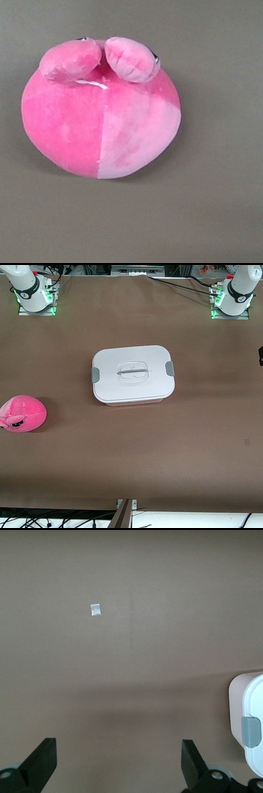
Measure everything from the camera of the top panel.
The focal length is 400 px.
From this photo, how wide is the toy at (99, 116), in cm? 18.1cm
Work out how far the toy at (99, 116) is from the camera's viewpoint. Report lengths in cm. 40.9cm
